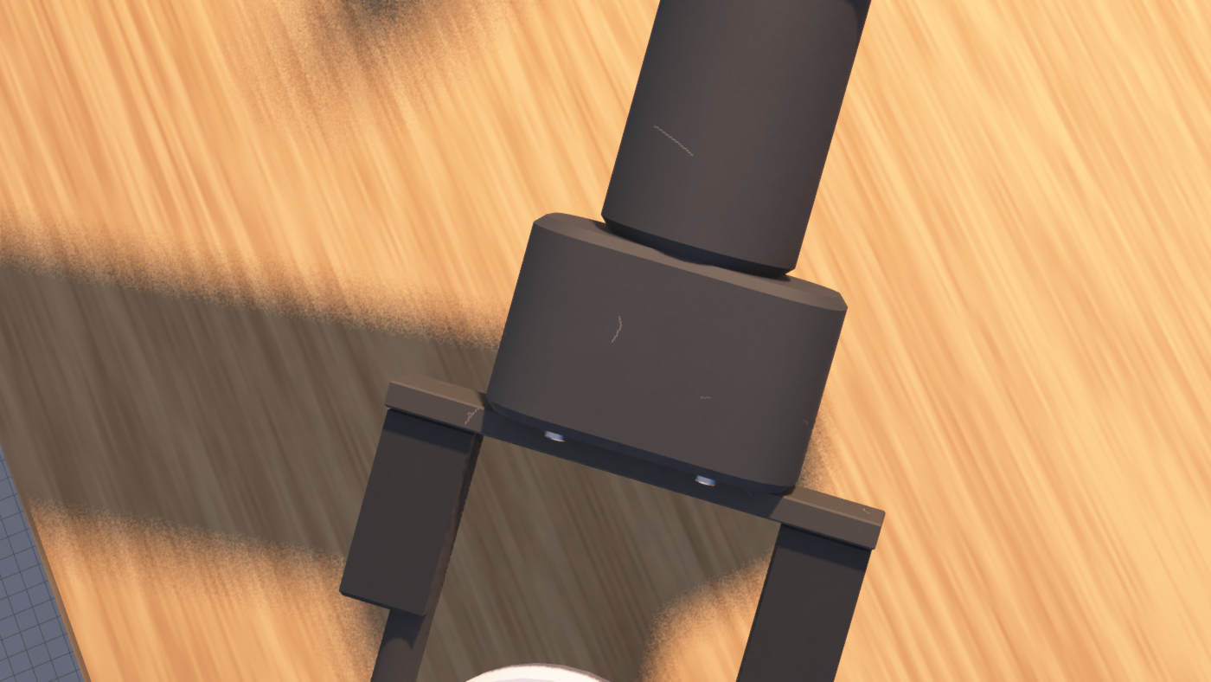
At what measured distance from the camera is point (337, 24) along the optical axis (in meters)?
0.832

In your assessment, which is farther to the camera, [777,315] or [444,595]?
[444,595]

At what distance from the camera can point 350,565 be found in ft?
2.163

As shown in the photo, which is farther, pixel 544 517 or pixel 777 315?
pixel 544 517

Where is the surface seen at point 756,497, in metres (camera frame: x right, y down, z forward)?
(0.033, 0.034, 0.644)

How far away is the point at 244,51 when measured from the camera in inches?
32.70

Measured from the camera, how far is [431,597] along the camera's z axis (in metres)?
0.662

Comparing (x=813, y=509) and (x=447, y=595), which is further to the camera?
(x=447, y=595)

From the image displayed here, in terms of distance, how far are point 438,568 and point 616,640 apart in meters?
0.121

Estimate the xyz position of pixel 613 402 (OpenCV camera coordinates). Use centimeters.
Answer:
(0.2, 1.3, 63.6)

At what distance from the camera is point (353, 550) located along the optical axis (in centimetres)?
65.9

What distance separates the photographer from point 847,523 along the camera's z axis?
0.641 metres

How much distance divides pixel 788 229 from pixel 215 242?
22.6 centimetres

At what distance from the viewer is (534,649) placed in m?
0.771

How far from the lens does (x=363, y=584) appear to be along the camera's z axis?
0.659 meters

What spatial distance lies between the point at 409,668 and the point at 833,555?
0.324 ft

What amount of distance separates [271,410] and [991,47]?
22.1 centimetres

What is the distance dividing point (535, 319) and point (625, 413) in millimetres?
28

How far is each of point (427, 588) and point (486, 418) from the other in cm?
4.1

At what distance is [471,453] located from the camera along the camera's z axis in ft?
2.164

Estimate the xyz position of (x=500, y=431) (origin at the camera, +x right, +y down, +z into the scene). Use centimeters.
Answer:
(-2.3, 2.0, 65.0)
